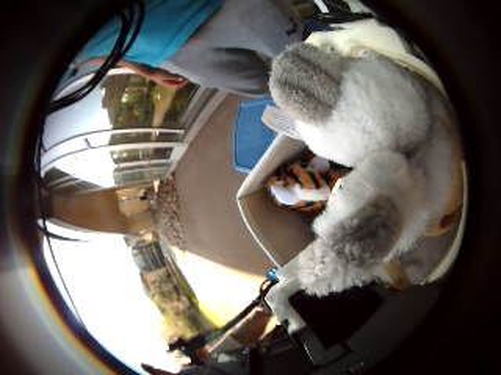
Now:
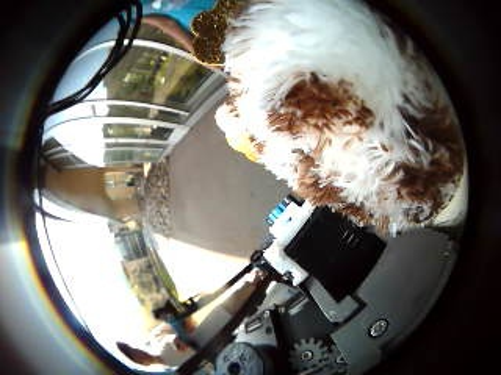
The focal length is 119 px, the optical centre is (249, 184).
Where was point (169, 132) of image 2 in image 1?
[170, 151]
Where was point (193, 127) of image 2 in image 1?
[192, 143]
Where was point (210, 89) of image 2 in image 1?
[201, 102]
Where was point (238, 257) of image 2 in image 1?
[250, 273]
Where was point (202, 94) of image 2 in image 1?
[194, 108]
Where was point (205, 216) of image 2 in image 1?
[216, 232]
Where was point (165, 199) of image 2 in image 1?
[176, 214]
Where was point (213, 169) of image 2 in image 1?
[217, 186]
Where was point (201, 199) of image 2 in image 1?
[209, 215]
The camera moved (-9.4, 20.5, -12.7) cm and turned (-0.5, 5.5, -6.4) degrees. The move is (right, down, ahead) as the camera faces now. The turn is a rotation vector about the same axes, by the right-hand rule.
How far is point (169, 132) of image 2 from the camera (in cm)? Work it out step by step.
In image 1: (170, 151)
Lens distortion: too large to triangulate
Depth ≈ 249.7 cm
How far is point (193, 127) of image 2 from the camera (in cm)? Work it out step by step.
In image 1: (192, 143)
Lens distortion: too large to triangulate
Depth ≈ 233.0 cm
